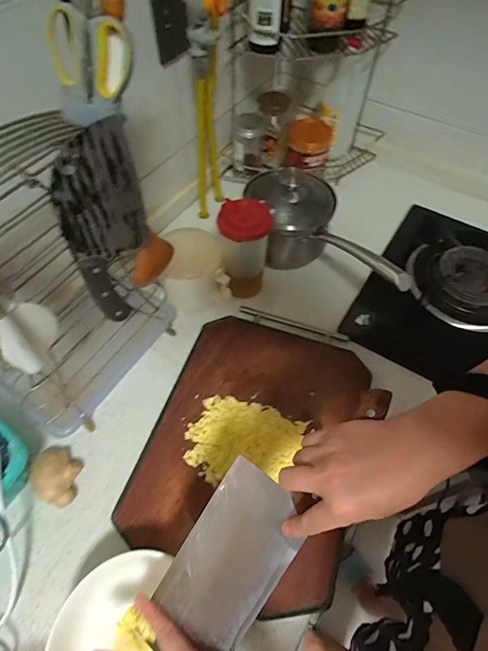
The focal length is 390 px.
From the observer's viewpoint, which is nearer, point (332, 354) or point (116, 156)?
point (116, 156)

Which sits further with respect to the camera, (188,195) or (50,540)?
(188,195)

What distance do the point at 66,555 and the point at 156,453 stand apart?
166 mm

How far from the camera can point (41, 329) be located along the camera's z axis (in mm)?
422

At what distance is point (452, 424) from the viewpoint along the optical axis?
0.950 feet

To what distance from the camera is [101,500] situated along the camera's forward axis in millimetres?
533

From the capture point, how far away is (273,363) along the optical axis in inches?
25.06

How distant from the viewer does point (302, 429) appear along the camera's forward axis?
22.44 inches

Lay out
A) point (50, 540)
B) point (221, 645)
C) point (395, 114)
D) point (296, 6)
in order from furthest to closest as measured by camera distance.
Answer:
1. point (395, 114)
2. point (296, 6)
3. point (50, 540)
4. point (221, 645)

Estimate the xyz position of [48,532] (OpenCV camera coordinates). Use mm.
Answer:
(-265, 281, 523)

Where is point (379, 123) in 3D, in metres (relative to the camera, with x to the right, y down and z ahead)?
(0.300, -0.448, 0.856)

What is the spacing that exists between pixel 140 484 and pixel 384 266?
19.01 inches

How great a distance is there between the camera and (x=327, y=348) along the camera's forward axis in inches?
25.75

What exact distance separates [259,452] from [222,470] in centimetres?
5.7

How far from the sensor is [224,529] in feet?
1.193

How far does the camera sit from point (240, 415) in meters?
0.574

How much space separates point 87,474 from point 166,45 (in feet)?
2.242

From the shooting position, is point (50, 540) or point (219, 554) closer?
point (219, 554)

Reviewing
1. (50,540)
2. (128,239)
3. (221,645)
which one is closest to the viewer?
(221,645)

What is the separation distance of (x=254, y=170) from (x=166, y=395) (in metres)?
0.540

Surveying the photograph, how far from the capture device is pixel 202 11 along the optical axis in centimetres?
53.2

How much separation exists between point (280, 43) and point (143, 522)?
79.6cm

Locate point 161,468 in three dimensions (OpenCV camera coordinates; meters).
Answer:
(-0.117, 0.203, 0.550)
